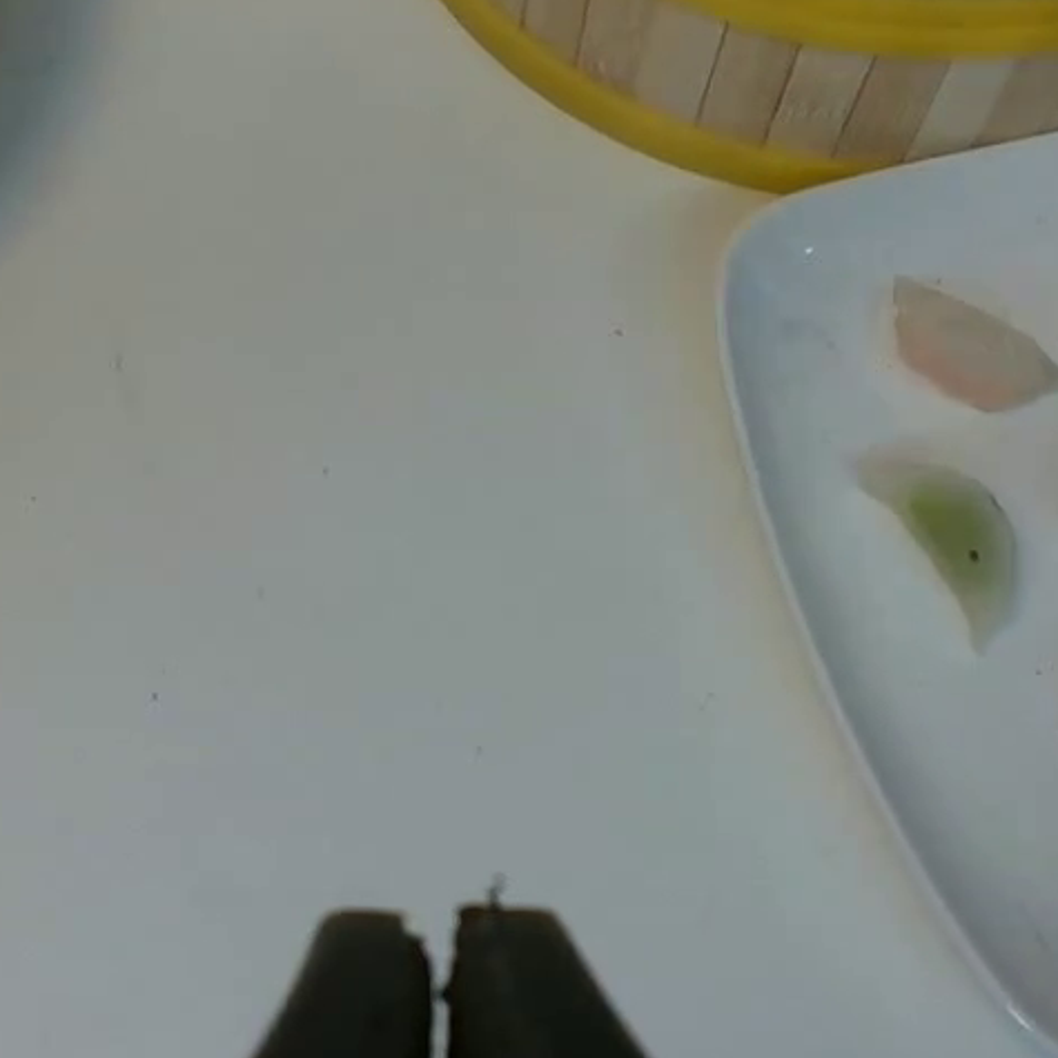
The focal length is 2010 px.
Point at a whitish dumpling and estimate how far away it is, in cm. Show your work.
Position in the image: (983, 361)
Endpoints: (894, 316), (1047, 393)
Size in pixels = sqrt((1047 - 894)^2 + (393 - 316)^2) = 171 px
Real size: about 4.3 cm
Distance = focal length * real size / size in pixels = 2010 * 4.3 / 171 = 50.5 cm
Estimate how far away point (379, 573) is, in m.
0.477
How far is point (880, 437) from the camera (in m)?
0.500
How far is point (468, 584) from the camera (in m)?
0.478
